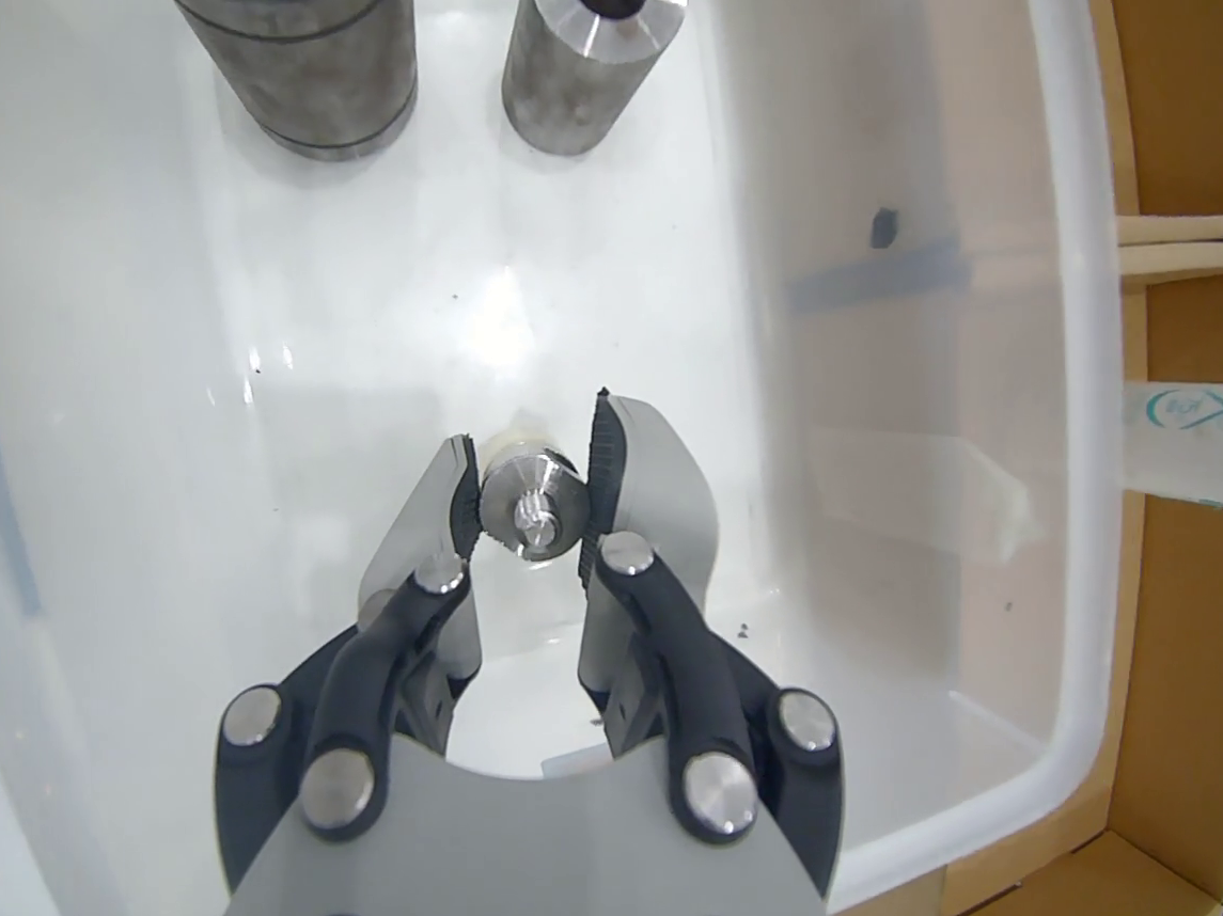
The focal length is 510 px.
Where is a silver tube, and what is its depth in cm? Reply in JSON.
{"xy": [591, 46], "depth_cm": 11.2}
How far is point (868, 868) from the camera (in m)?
0.098
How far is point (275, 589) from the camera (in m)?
0.159
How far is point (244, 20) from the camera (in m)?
0.089
